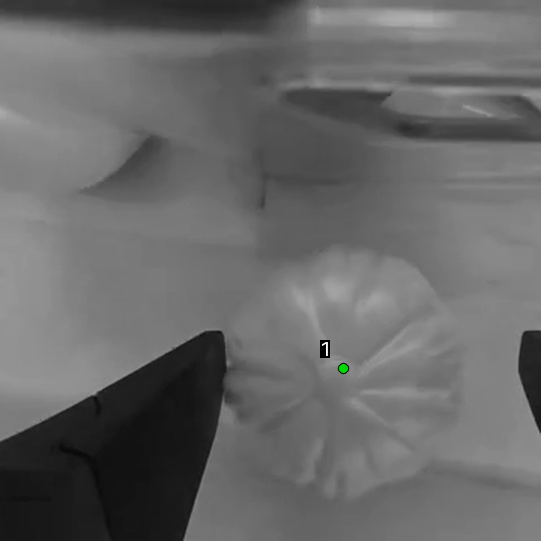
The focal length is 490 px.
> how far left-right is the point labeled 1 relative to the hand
0.4 inches left
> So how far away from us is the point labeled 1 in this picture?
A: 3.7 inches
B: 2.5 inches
A: 3.7 inches
